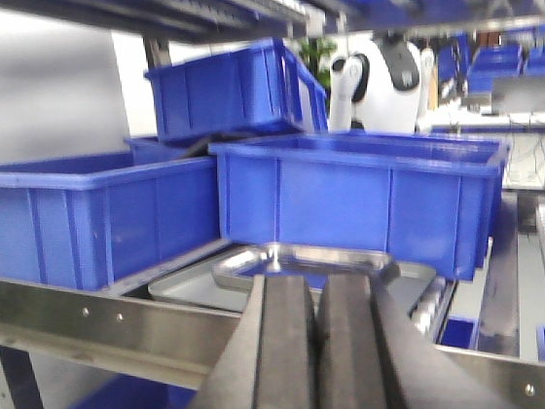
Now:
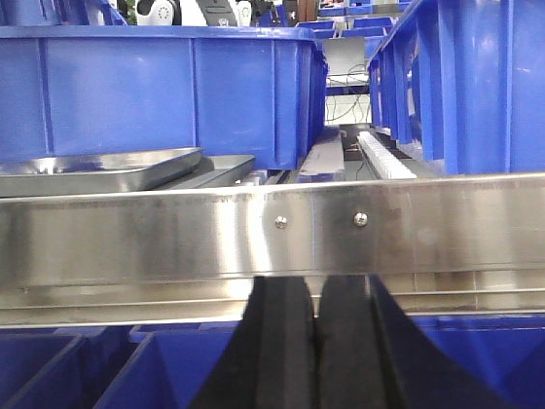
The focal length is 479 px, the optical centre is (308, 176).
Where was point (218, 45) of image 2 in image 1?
[413, 175]
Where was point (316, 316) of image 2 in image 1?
on the gripper
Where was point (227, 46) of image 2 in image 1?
[420, 175]
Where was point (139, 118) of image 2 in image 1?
[343, 222]
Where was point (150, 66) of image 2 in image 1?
[356, 185]
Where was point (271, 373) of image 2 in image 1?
on the gripper
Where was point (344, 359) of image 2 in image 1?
on the gripper
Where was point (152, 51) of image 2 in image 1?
[359, 173]
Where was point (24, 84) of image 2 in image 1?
[264, 187]
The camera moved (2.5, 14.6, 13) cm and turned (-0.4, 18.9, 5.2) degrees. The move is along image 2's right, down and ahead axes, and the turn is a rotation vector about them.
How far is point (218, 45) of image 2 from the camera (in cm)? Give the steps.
Match in image 1: (413, 175)
Lens distortion: small
Without the rotation = (413, 175) rotated by (0.4, -18.9, -5.2) degrees = (253, 169)
Shift in y = 169 − 45 = 124 px
Pixels from centre = 169 − 176 = -7 px
Depth = (focal length × move down − pixels from centre × move ahead) / shift = (479 × 14.6 − (-7) × 13) / 124 = (6993.4 − (-91)) / 124 = 7084.4 / 124 = 57.1 cm
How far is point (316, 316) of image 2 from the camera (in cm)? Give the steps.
Match in image 1: it moves with the camera, so can't triangulate
Depth by eye ≈ 9.8 cm
